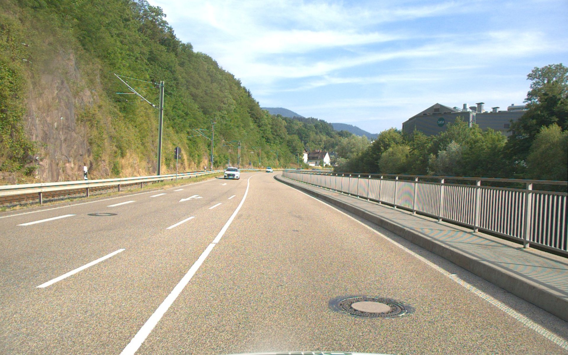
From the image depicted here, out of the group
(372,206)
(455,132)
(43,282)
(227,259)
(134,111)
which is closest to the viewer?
(43,282)

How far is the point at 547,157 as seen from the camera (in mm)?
47366

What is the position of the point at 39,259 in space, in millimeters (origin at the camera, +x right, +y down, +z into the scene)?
(-3878, 1255, 7433)

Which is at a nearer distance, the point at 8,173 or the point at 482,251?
the point at 482,251

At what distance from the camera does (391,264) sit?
7.43 meters

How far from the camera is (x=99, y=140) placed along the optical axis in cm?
4274

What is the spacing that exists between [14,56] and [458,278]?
1201 inches

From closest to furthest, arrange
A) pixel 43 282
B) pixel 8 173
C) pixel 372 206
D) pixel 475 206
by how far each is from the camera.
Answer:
pixel 43 282 < pixel 475 206 < pixel 372 206 < pixel 8 173

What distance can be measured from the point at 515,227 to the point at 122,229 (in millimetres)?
8372

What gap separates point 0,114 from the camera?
87.5 ft

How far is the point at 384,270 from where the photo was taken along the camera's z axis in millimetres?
6970

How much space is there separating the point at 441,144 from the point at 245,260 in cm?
6563

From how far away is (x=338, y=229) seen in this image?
11577 mm

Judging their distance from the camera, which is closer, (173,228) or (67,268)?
(67,268)

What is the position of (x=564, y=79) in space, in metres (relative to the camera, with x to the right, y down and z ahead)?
(32.43, -10.70, 56.22)

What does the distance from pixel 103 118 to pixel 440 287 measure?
1708 inches

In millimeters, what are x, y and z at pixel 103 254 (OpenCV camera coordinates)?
(-3048, 1255, 7872)

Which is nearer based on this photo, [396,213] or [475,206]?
[475,206]

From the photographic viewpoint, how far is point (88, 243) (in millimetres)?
8966

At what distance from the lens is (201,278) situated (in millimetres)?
6439

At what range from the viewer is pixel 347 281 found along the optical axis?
249 inches

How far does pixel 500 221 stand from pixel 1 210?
44.6ft

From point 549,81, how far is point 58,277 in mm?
58312
